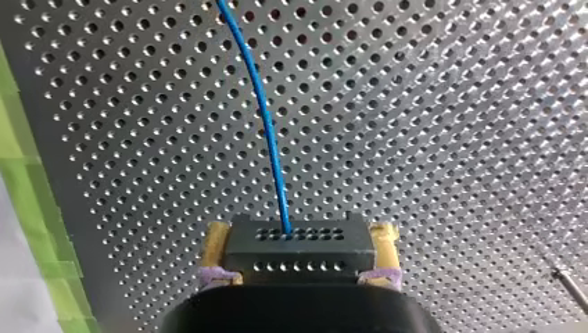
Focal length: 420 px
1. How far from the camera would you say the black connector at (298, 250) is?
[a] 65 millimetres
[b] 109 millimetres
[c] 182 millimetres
b
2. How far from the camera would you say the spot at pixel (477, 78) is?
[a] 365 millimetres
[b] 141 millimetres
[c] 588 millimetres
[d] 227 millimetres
a
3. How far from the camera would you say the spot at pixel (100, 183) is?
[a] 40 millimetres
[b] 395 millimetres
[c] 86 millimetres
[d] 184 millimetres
b
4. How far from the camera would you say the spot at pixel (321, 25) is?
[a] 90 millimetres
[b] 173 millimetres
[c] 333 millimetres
c
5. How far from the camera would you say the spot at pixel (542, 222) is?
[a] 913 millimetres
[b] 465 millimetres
b
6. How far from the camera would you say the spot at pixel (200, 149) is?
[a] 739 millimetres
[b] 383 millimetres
b
